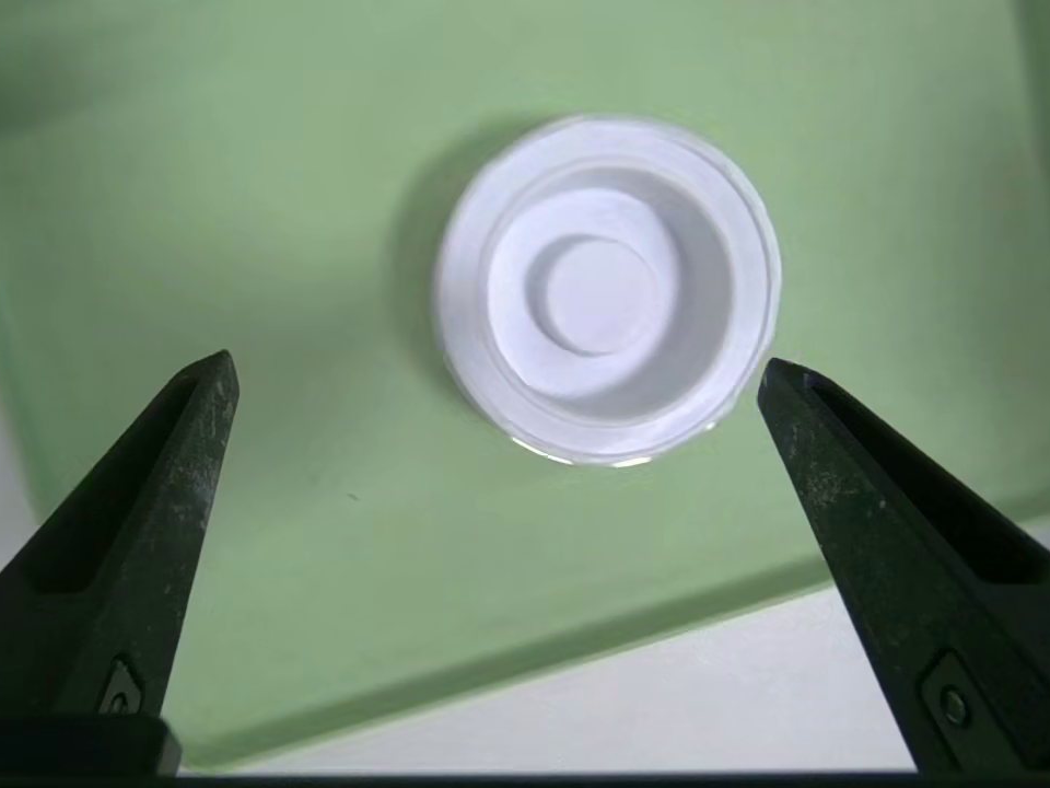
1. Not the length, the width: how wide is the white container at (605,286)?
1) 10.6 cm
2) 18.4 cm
1) 10.6 cm
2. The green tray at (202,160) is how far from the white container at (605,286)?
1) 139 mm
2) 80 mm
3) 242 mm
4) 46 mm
1) 139 mm
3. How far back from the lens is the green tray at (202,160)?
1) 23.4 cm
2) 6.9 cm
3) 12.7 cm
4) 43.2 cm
1) 23.4 cm
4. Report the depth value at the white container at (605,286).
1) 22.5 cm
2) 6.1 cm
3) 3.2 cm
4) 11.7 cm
1) 22.5 cm
